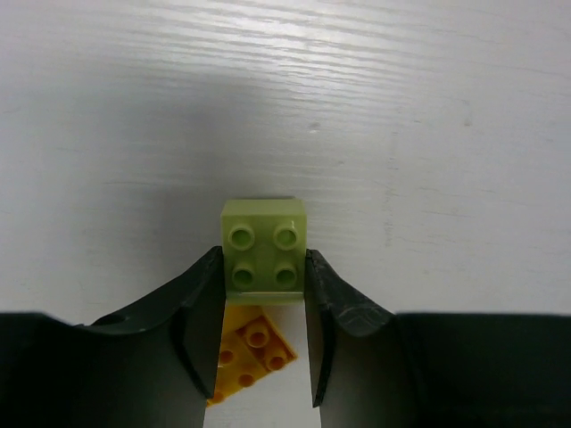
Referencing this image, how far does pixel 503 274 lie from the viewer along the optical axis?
17.9 cm

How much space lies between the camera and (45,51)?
0.121 m

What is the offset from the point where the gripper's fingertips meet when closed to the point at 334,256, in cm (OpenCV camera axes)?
(3.1, 0.1, 1.4)

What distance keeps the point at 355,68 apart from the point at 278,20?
0.034m

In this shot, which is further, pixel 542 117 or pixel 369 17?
pixel 542 117

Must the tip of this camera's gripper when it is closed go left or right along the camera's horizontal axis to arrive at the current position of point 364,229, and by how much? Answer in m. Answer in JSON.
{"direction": "right", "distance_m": 0.045}

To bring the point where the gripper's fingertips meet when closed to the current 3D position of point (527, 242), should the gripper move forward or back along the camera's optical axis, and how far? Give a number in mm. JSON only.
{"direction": "forward", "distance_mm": 25}

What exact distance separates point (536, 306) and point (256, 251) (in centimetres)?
16.4

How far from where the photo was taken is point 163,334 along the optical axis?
0.220 feet

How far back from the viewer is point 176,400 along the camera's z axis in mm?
76

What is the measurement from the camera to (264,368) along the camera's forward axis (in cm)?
15.6

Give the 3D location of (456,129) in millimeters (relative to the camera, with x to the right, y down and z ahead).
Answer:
(76, -38, 149)

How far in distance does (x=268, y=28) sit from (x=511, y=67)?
0.333ft

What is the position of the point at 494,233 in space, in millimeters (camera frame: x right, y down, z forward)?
(106, 8, 170)

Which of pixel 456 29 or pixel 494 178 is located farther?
pixel 494 178

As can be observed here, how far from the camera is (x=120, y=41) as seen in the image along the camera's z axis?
0.123 m

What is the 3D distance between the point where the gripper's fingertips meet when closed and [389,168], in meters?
0.065

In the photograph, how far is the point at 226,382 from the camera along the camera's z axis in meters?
0.157

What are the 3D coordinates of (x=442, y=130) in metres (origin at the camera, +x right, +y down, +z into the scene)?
(0.070, -0.037, 0.149)

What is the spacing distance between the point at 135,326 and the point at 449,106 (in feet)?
0.470

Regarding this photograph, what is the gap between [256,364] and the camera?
15.5cm

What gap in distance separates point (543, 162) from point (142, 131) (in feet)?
0.581

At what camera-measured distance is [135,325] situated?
6.9 cm

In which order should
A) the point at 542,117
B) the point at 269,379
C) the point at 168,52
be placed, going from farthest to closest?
the point at 269,379 > the point at 542,117 > the point at 168,52

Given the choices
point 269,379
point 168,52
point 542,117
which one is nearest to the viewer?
point 168,52

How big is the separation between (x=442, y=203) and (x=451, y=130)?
0.033m

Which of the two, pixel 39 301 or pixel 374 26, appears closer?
pixel 374 26
